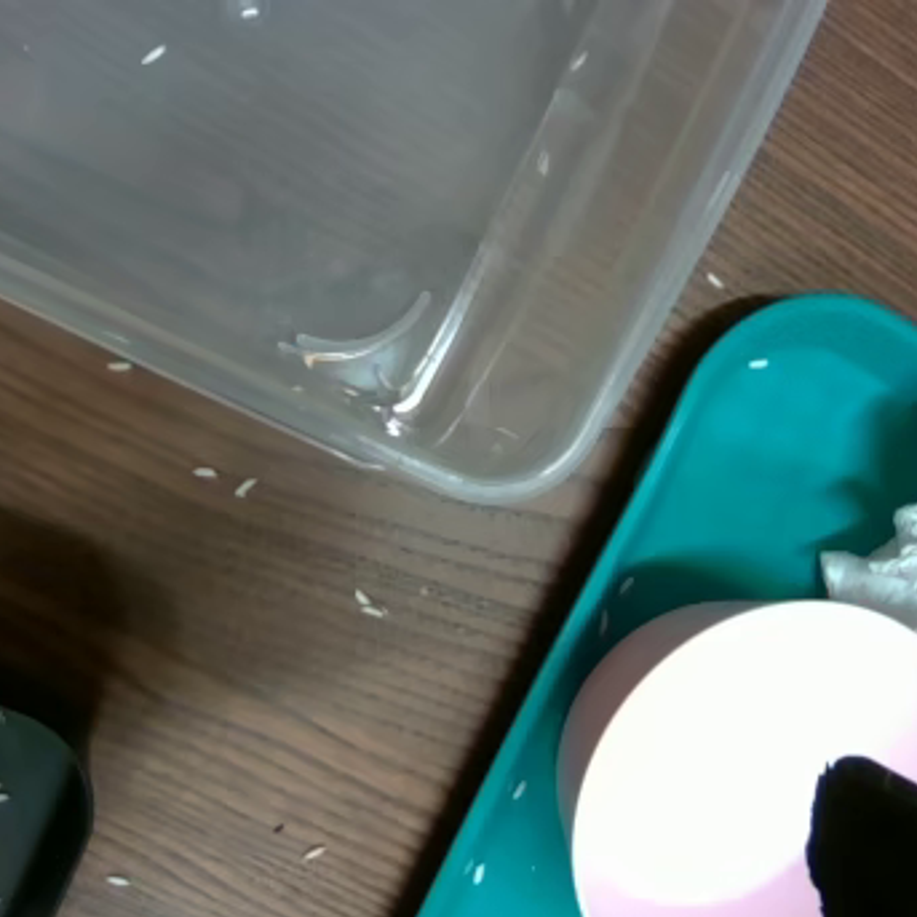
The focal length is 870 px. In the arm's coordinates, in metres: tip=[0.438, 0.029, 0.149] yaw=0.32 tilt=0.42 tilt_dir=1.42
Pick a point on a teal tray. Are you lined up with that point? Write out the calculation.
Teal tray: at (792, 455)
Spot straight below the gripper: (289, 557)
Error right in the image ≈ 0.152 m
Error up in the image ≈ 0.029 m
Image right, in the arm's axes = (cos(yaw), sin(yaw)) = (cos(0.32), sin(0.32)) = (0.949, 0.315)
Image up, in the arm's axes = (-sin(yaw), cos(yaw)) = (-0.315, 0.949)
Move = error right × image right + error up × image up = 0.152 × (0.949, 0.315) + 0.029 × (-0.315, 0.949) = (0.135, 0.075) m
New position = tip + move = (0.438, 0.029) + (0.135, 0.075) = (0.573, 0.104) m
Distance to move = √(0.135² + 0.075²) = 0.154 m
Lined up (within 0.02 m)? 0.154 ≥ 0.02, so no
